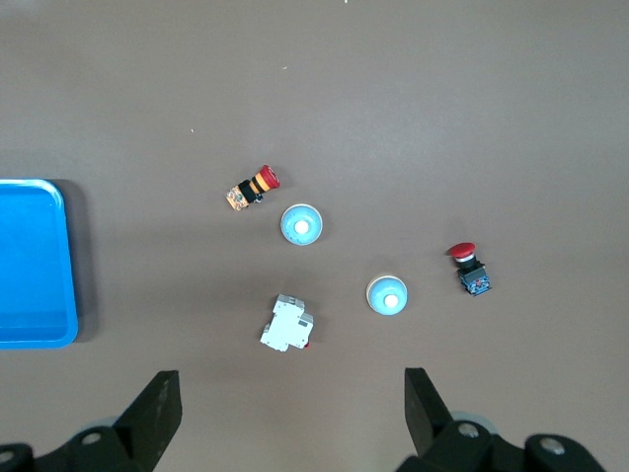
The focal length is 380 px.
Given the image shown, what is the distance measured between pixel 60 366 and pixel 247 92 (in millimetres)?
544

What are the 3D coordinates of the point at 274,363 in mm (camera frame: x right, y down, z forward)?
(-67, 212, 633)

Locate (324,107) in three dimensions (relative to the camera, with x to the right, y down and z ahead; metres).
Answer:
(0.015, -0.193, 0.571)

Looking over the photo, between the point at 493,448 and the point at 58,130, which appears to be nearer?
the point at 493,448

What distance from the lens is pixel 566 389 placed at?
63.8 centimetres

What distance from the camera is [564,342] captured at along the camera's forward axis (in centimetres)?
62.6

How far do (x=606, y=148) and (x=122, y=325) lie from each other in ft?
2.666

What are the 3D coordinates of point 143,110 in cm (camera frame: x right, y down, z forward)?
(-25.6, -18.9, 57.2)

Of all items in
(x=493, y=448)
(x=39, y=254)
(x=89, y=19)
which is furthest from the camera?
(x=39, y=254)

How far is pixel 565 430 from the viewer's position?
0.650 meters

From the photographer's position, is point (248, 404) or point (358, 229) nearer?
point (358, 229)

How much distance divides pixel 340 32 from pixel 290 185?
23.4 centimetres

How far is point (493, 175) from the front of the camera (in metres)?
0.585

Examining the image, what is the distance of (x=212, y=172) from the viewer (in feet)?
1.922

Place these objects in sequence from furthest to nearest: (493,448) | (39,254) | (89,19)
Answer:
(39,254)
(89,19)
(493,448)

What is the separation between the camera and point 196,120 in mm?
574

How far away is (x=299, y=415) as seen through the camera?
0.647 meters

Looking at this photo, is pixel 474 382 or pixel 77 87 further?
pixel 474 382

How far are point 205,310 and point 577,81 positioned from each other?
67.0 centimetres

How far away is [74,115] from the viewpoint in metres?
0.573

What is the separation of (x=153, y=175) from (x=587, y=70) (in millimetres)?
670

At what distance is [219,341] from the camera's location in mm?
627

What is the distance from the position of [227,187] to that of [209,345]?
261mm
